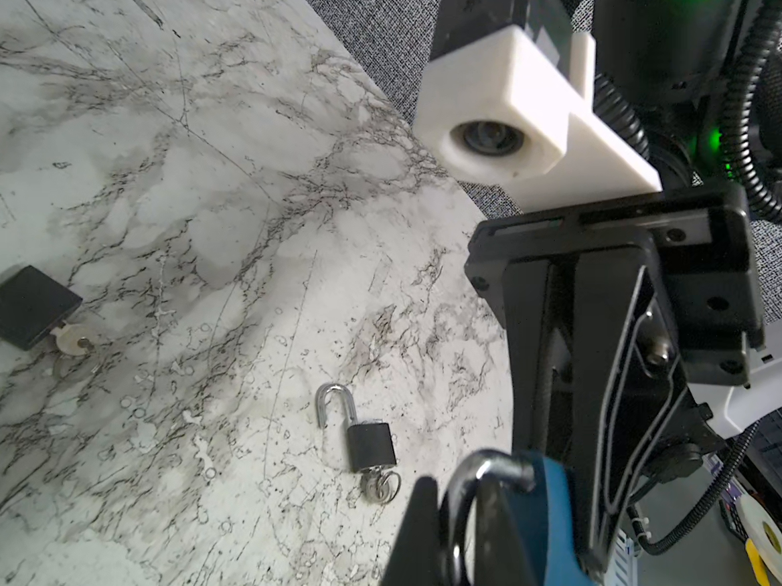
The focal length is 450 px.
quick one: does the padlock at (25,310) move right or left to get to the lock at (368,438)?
right
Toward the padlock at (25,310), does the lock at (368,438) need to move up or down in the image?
up
